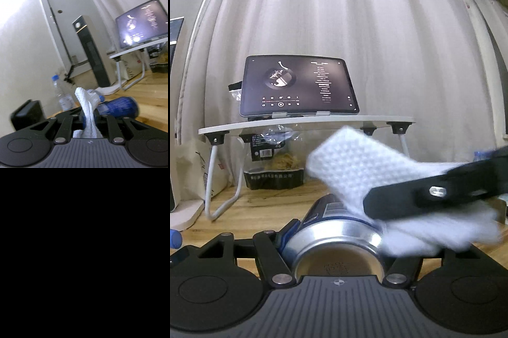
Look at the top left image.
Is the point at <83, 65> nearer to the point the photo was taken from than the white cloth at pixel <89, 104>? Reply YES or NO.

NO

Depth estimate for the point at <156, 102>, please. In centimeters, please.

28.3 cm

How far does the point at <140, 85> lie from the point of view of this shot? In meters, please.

0.501 m

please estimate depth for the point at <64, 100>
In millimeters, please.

453 mm

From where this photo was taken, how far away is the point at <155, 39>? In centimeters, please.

23.8 cm

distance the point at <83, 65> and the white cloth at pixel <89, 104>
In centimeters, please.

69.7 cm

